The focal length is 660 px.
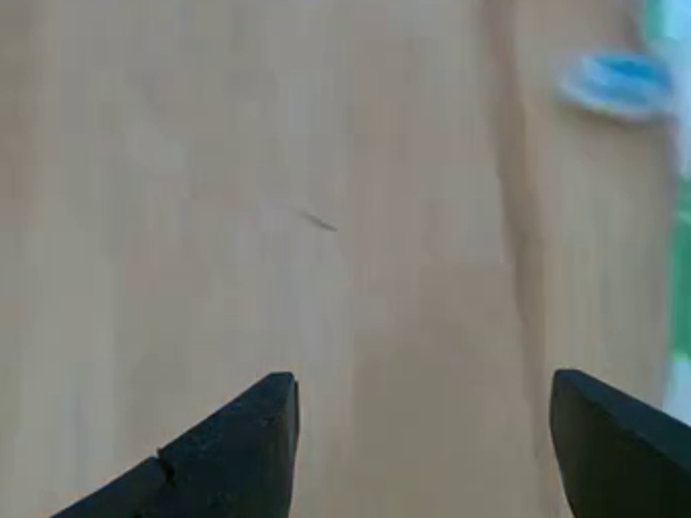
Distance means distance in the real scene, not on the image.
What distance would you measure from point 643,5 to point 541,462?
0.151m

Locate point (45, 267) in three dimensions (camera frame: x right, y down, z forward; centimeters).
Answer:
(-8.4, 0.2, 18.5)

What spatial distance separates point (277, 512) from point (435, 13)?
17.2 centimetres

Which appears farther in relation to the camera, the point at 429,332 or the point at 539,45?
the point at 539,45

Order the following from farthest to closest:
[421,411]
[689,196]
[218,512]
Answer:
[689,196]
[421,411]
[218,512]

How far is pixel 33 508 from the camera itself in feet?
0.545

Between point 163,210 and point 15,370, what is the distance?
0.193 feet

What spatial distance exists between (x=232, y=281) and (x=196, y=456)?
11.3cm

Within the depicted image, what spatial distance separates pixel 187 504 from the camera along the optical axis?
6.4cm

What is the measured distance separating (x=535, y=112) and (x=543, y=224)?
0.037 metres

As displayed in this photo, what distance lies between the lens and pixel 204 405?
175 millimetres

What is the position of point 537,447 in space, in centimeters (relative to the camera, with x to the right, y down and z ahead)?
(5.1, 5.1, 17.4)

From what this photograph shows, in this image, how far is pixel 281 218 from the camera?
0.191 meters

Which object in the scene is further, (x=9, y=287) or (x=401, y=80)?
(x=401, y=80)

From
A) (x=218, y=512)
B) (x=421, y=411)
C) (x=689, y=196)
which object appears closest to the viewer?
(x=218, y=512)

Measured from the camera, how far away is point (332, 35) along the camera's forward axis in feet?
0.688

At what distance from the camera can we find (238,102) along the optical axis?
20.2cm

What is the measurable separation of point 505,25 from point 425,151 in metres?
0.053

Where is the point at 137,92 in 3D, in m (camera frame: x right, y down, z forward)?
(-0.063, -0.050, 0.202)

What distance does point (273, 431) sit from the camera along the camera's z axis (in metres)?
0.086

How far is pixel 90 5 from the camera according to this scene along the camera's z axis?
210mm

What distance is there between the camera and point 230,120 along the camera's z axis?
0.655ft

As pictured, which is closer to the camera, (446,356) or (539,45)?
(446,356)
